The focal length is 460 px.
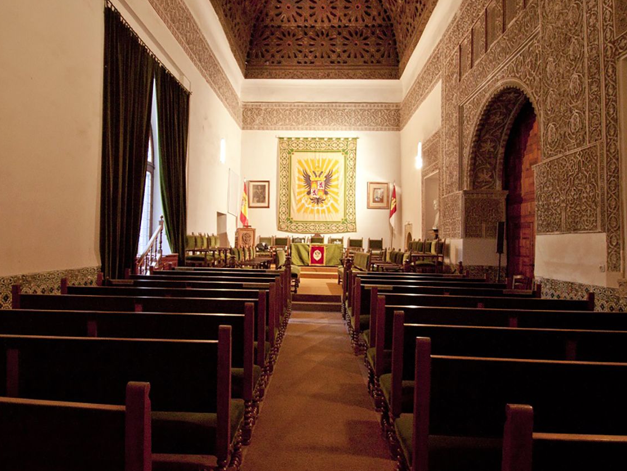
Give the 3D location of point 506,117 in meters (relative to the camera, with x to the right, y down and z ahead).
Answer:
(2.89, -1.77, 6.95)

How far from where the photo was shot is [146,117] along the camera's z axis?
578 centimetres

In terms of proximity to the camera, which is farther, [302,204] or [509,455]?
[302,204]

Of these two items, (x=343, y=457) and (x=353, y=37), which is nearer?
(x=343, y=457)

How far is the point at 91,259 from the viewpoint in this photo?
14.8 feet

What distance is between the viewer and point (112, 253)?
16.0ft

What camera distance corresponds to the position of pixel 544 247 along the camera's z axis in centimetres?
498

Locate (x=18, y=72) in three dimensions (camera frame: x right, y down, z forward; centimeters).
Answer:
(-224, -124, 329)

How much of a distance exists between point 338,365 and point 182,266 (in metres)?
4.07

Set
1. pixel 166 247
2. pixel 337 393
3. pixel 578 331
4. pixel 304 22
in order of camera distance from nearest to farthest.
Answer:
pixel 578 331 < pixel 337 393 < pixel 166 247 < pixel 304 22

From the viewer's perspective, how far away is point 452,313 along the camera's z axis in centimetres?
254

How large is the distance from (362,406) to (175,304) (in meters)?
1.42

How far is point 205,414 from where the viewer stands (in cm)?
172

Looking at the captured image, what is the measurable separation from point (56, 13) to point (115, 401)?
12.3 feet

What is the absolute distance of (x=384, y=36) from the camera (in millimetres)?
12734

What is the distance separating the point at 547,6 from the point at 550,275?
2.78 meters

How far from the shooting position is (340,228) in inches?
526

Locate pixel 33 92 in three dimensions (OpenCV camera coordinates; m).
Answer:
(-2.25, -1.15, 3.51)

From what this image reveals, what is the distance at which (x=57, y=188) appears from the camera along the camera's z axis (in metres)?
3.90

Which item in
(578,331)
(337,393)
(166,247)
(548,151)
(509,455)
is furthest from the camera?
(166,247)

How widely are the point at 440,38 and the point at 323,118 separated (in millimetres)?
4838

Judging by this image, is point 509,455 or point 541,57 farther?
point 541,57

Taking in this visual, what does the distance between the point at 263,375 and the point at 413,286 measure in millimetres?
1820
